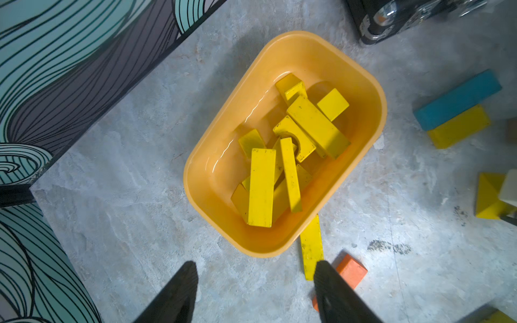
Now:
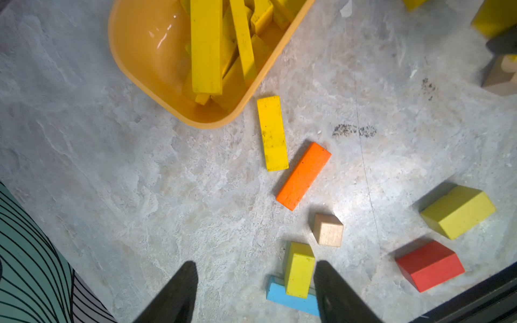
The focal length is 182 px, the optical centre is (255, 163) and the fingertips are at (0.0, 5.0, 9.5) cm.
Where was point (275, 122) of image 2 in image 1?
[315, 238]
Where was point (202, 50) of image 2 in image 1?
[258, 193]
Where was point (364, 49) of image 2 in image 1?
[396, 177]
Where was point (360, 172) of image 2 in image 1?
[396, 287]
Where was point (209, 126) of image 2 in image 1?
[260, 255]
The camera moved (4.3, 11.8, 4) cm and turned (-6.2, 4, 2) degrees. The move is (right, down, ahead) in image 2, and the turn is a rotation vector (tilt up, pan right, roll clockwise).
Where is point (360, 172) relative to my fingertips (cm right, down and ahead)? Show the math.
Match in image 1: (396, 287)
Lens distortion: small, but non-square pixels can throw off triangulation
Estimated depth ≈ 24.8 cm
Right of the camera = (x - centre x) · depth / focal length = (360 - 255) · 24.8 / 182 = 14.3 cm
Down from the camera = (y - centre y) · depth / focal length = (172 - 163) · 24.8 / 182 = 1.2 cm
Offset = (right, down, depth) - fingertips = (14.3, 1.2, 24.8) - (0.0, 5.0, 9.5) = (14.3, -3.8, 15.3) cm
Is that point where the fingertips would close? no
